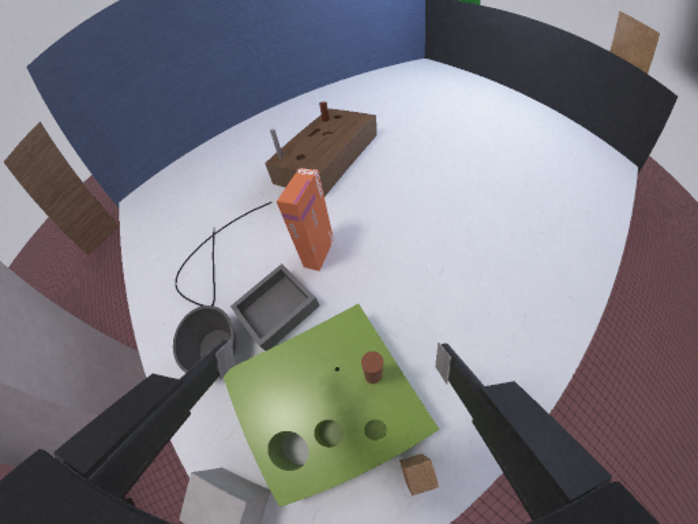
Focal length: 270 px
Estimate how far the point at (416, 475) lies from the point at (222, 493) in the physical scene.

About 6 inches

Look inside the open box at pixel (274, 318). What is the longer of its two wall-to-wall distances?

About 3 inches

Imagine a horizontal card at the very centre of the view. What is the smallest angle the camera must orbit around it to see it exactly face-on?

About 34°

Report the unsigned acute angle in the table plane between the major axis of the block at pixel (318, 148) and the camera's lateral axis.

About 62°

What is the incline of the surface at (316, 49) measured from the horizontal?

About 90°

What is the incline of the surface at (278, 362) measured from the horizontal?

About 0°

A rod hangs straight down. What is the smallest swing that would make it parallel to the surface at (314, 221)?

About 0°

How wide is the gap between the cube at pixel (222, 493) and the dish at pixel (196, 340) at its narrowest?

About 4 inches

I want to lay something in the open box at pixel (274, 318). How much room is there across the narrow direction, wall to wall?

About 2 inches

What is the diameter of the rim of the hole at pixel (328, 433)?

About 1 inch

